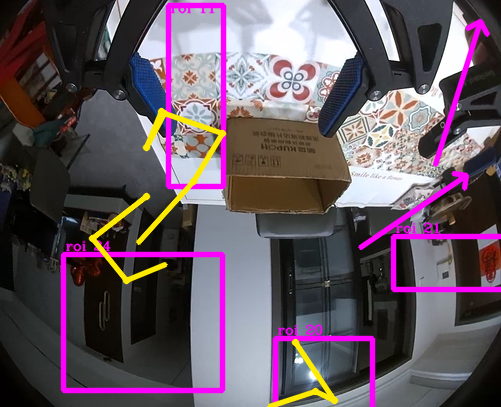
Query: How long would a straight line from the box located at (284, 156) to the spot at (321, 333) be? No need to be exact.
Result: around 5ft
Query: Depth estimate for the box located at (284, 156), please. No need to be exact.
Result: around 1ft
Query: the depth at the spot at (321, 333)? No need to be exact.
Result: around 4ft
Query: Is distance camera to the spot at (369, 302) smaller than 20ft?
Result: yes
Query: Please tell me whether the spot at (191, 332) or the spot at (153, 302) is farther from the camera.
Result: the spot at (153, 302)
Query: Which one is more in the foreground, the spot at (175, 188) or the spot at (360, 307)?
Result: the spot at (175, 188)
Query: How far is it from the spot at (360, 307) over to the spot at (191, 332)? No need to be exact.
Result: around 5ft
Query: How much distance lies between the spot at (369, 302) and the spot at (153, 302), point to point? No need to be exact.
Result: around 13ft
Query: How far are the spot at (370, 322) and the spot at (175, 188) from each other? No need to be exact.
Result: around 13ft
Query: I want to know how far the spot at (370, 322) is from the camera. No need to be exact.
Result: around 8ft
